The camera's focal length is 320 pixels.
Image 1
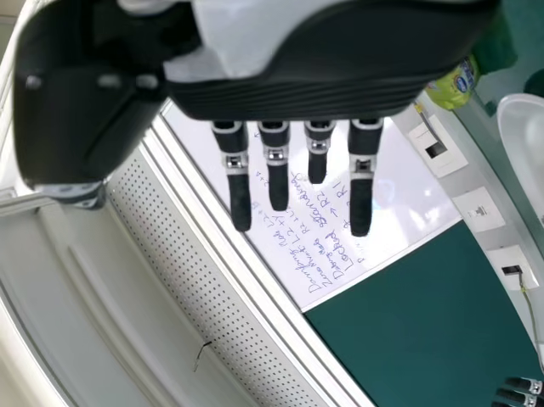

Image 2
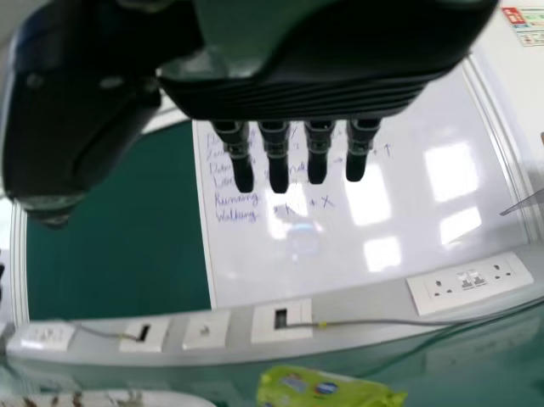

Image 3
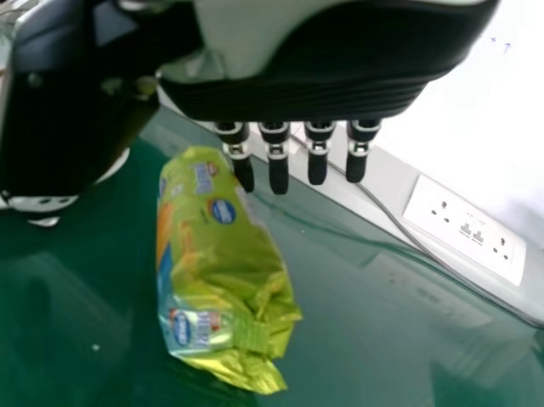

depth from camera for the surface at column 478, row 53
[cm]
39.4

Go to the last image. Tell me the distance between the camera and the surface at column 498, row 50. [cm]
38.3

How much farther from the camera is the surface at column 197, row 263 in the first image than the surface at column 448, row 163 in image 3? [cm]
28.7

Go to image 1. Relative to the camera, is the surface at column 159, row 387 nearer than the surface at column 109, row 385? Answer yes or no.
no

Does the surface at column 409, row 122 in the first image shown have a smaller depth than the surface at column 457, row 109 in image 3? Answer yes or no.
no

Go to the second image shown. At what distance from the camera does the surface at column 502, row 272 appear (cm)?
48.4

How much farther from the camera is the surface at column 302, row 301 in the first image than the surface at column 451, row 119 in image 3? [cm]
25.9

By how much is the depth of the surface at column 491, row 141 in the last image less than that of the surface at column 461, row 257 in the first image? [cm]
13.4

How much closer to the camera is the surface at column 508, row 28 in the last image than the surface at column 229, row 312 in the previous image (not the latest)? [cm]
15.4

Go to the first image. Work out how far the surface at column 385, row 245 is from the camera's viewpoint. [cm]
61.6

